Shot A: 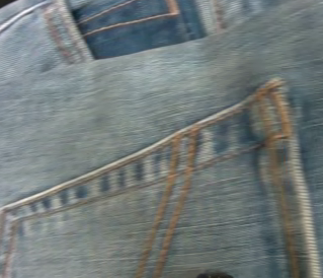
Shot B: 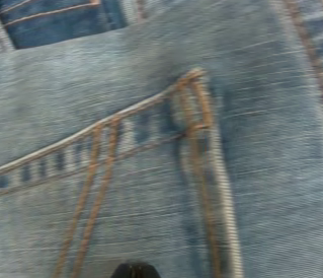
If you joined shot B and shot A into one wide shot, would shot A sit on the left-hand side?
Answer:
yes
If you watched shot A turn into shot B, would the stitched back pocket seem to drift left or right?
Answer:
left
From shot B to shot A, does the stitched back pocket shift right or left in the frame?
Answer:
right
